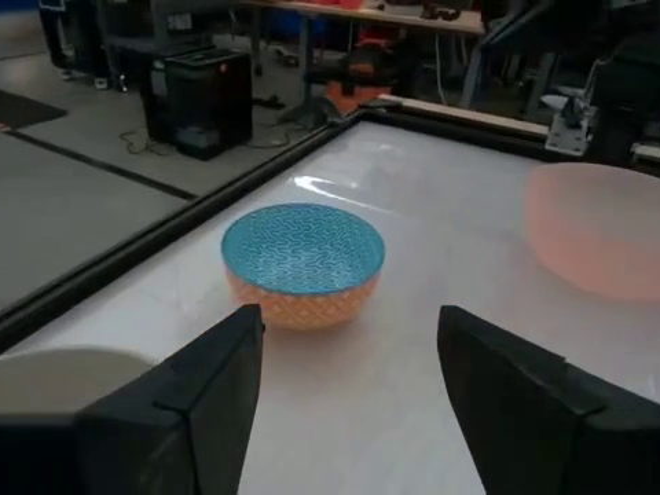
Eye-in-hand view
The actual distance between the spot at x=417, y=259 and the spot at x=205, y=285 is close to 0.20 m.
Comparing how far the spot at x=205, y=103 and the spot at x=117, y=226 are from the camera, the nearer is the spot at x=117, y=226.
Looking at the spot at x=132, y=435 and the spot at x=205, y=285, what sits nearer the lens is the spot at x=132, y=435.
